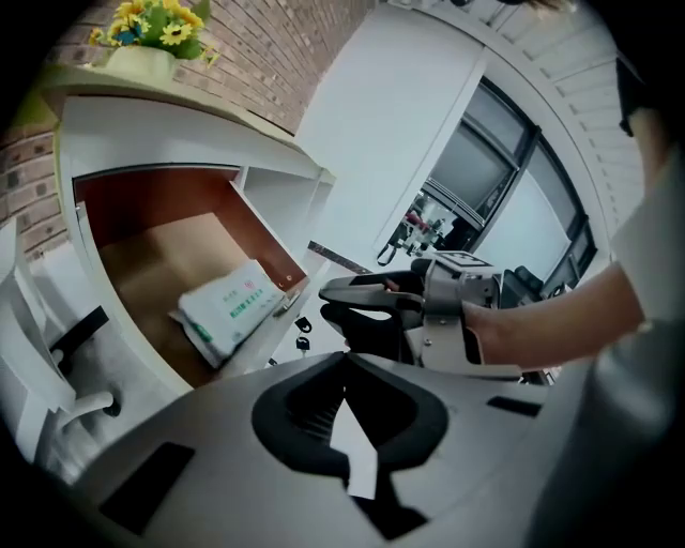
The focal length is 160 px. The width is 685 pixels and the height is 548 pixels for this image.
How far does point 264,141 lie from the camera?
0.294 m

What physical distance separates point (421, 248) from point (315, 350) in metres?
1.426

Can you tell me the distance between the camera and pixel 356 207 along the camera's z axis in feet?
4.309

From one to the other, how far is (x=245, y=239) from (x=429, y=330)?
38.6 centimetres

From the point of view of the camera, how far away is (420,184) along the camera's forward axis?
1151 millimetres

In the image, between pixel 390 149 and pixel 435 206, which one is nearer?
pixel 390 149

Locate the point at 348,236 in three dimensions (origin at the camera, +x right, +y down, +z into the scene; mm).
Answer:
(71, -340, 1439)

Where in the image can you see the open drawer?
(151, 262)

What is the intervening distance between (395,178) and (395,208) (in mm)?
247

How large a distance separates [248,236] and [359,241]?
3.921 ft

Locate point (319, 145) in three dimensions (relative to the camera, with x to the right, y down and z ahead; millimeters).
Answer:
(-172, -1053, 1113)

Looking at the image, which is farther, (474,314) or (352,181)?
(352,181)

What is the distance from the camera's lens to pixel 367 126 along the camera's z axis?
3.272 ft

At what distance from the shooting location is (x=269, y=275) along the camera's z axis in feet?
1.192

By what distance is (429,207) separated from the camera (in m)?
1.512

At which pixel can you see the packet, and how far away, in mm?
[230, 307], 208 mm

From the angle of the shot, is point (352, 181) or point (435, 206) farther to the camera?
point (435, 206)

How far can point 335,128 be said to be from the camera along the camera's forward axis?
103.6cm

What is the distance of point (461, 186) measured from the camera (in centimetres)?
136.7
